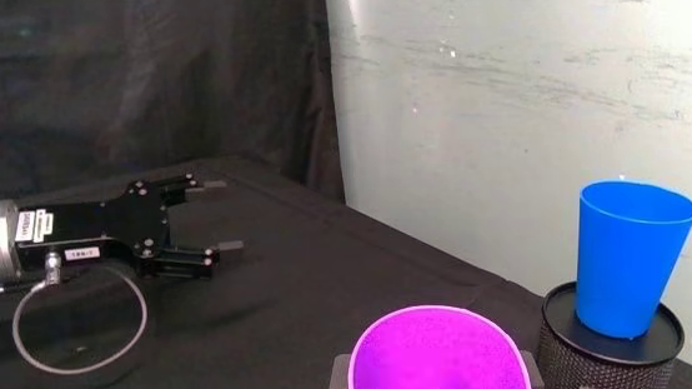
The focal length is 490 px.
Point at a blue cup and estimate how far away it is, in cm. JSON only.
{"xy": [633, 223], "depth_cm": 26.1}
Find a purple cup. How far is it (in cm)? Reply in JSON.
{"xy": [437, 377], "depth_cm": 16.6}
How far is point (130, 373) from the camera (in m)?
0.392
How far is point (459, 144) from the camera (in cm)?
89.9
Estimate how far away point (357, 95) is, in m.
1.056
